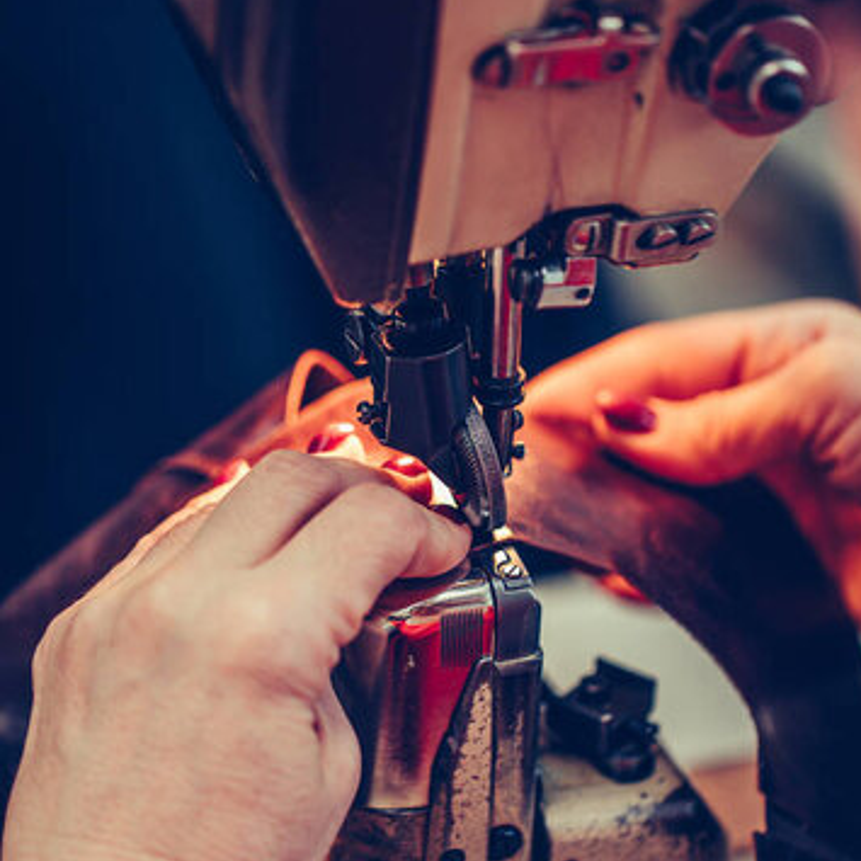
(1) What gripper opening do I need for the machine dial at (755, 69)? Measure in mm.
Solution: 29 mm
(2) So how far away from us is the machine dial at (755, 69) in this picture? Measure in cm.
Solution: 43.0 cm
